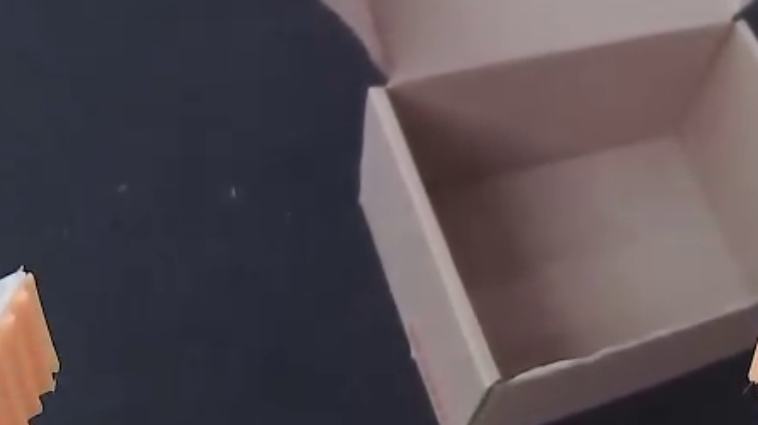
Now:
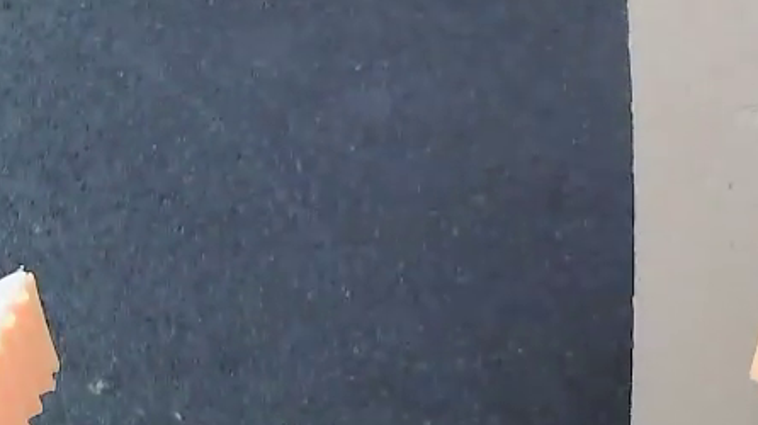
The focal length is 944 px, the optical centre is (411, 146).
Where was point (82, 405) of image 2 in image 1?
[114, 201]
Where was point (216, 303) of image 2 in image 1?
[186, 136]
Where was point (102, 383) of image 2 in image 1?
[125, 188]
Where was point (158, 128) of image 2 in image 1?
[142, 62]
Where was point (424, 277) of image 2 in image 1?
[301, 105]
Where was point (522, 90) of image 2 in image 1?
hidden
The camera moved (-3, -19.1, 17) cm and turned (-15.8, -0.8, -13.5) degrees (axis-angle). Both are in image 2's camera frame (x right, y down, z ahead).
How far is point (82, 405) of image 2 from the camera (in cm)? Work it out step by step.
In image 1: (114, 201)
Lens distortion: too large to triangulate
Depth by eye: about 23.5 cm
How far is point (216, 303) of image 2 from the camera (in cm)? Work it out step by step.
In image 1: (186, 136)
Lens distortion: small
With the camera's turn undone = (186, 136) rotated by (15.8, 0.8, 13.5) degrees = (230, -184)
Shift in y = -184 - 303 = -487 px
Pixels from centre = -184 - 146 = -330 px
Depth = (focal length * move down - pixels from centre * move ahead) / shift = (944 * (-19.1) - (-330) * 17) / (-487) = (-18030.4 - (-5610)) / (-487) = -12420.4 / (-487) = 25.5 cm
